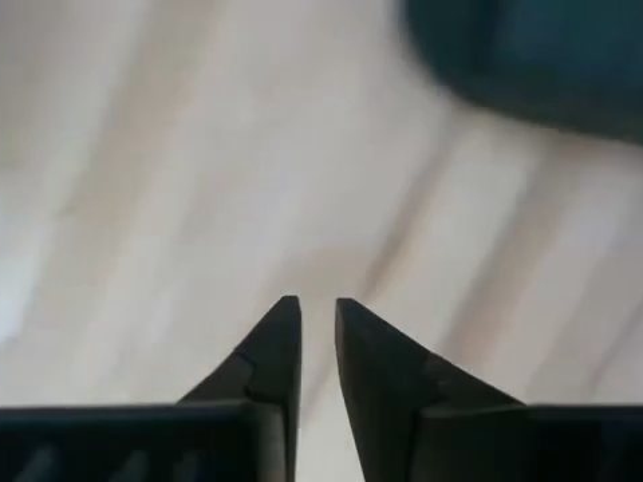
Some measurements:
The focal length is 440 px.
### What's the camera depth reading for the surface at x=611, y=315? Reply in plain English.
The depth of the surface at x=611, y=315 is 0.212 m.

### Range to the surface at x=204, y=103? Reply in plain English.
Measured from the camera, the surface at x=204, y=103 is 0.240 m away.

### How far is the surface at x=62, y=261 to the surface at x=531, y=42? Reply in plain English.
The surface at x=531, y=42 lies at a distance from the surface at x=62, y=261 of about 0.269 m.

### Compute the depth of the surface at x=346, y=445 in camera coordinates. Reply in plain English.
The camera sees the surface at x=346, y=445 at a depth of 0.231 m.

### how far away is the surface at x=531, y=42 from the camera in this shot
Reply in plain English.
The range from the camera to the surface at x=531, y=42 is 0.170 m.

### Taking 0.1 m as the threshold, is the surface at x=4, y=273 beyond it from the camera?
yep

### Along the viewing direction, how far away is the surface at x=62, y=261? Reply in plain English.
The estimated depth of the surface at x=62, y=261 from the camera is 0.255 m.

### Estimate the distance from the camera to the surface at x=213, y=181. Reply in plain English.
In camera coordinates, the surface at x=213, y=181 has a depth of 0.240 m.

